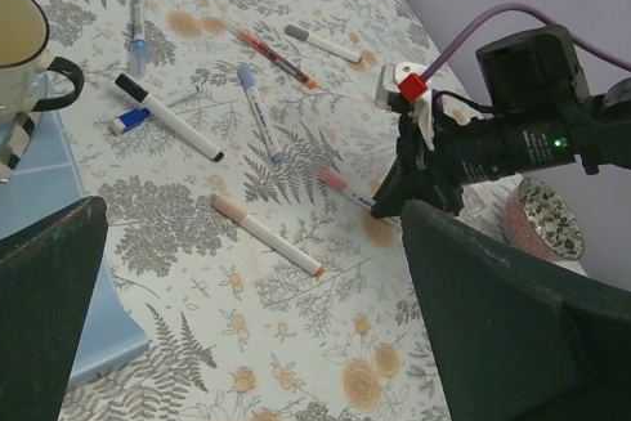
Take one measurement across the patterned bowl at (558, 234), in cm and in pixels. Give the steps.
Real size ≈ 12.1 cm
Edges: (510, 194), (574, 259)
Size in pixels = √((574 − 510)² + (259 − 194)²) = 91 px
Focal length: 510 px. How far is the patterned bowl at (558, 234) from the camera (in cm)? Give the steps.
Depth = focal length × real size / size in pixels = 510 × 12.1 / 91 = 67.8 cm
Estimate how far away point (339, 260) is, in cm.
50.2
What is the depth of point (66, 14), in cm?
49.3
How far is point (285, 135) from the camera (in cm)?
56.0
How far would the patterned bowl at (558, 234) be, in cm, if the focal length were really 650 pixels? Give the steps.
Depth = focal length × real size / size in pixels = 650 × 12.1 / 91 = 86.4 cm
